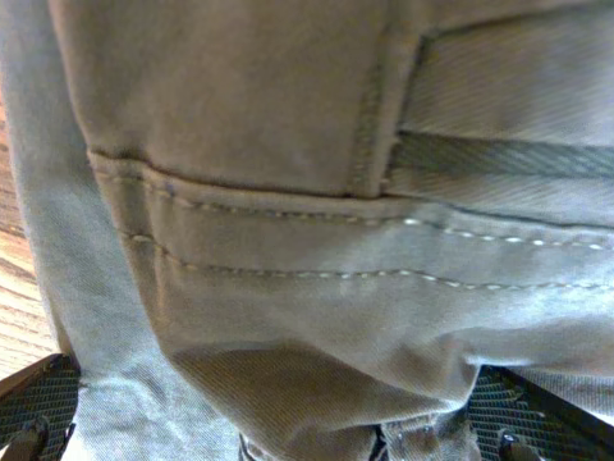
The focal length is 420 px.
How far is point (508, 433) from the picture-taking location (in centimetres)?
8.4

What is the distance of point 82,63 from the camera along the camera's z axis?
0.231ft

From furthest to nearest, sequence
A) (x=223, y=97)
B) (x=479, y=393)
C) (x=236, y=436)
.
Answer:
(x=236, y=436), (x=479, y=393), (x=223, y=97)

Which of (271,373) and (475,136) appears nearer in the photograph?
(475,136)

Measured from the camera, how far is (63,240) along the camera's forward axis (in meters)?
0.090

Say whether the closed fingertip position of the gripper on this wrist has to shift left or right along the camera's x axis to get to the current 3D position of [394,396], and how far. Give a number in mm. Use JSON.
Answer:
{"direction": "right", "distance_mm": 28}

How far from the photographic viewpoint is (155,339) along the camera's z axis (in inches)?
4.02

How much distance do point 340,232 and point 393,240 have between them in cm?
1.0

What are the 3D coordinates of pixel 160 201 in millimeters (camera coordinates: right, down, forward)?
(-29, -6, 80)

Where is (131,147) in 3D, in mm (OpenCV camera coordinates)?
(-34, -16, 78)

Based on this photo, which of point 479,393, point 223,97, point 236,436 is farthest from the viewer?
point 236,436

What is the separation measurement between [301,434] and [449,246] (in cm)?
5.6

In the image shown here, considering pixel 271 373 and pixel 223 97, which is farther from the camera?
pixel 271 373

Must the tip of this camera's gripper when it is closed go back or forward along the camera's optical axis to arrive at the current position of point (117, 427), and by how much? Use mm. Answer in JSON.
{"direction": "forward", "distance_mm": 21}

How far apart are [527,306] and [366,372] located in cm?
3.8

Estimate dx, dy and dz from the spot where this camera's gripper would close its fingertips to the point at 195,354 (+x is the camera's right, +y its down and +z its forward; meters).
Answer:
(-0.018, -0.005, 0.001)

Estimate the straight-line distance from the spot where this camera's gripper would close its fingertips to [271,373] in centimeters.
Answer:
0.3

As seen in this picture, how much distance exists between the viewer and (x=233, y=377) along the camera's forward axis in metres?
0.096

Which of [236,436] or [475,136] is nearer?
[475,136]

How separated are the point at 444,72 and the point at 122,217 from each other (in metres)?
0.068

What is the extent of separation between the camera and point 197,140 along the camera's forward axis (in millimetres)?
76

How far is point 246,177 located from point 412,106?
3.3 centimetres

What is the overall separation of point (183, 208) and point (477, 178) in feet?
0.181

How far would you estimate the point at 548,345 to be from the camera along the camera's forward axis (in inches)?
3.82

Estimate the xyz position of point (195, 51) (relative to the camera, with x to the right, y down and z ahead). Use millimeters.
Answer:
(-20, -31, 71)

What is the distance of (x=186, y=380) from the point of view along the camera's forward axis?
0.098 meters

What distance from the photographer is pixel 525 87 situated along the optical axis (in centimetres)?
7.3
